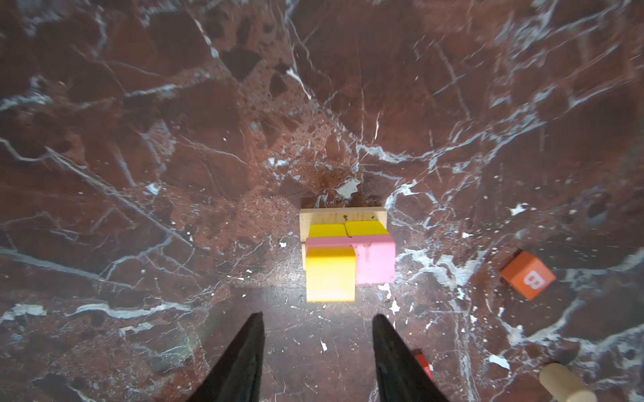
Query: Which of the two, the pink brick at (x=374, y=259) or the tan cylinder at (x=566, y=383), is farther from the gripper's fingertips right now?
a) the pink brick b) the tan cylinder
Result: b
Query: Imagine someone sliding the orange cube at (x=529, y=275) over to the pink brick at (x=374, y=259). Right or left, in the image?
a) left b) right
Result: a
Query: Direction in the image for moving the orange cube at (x=529, y=275) to the tan cylinder at (x=566, y=383)? Choose up or down.
a) down b) up
Result: a
